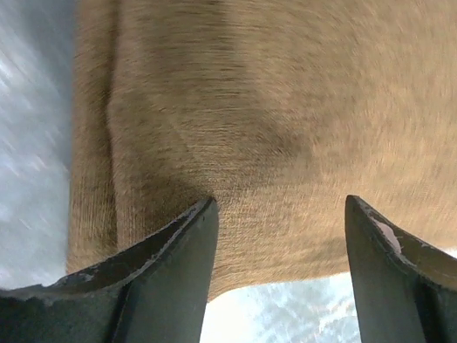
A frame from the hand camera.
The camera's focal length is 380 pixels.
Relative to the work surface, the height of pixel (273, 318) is 0.0 cm.
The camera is 12.0 cm above the work surface.
